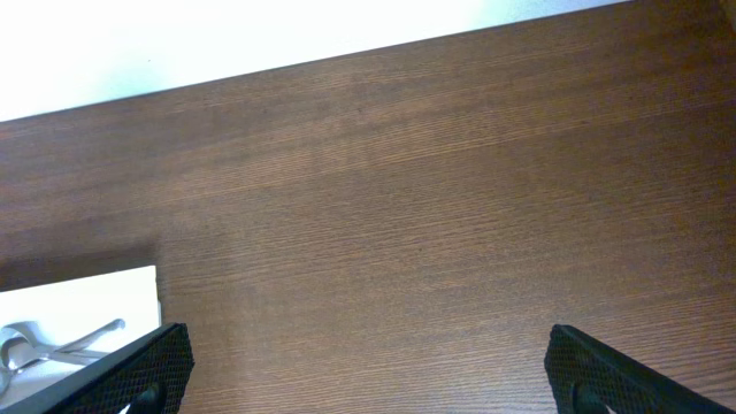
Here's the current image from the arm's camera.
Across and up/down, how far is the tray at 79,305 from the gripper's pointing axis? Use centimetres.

Left 30.1 cm / down 18.5 cm.

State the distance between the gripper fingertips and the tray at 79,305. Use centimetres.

Roughly 42.4 cm.

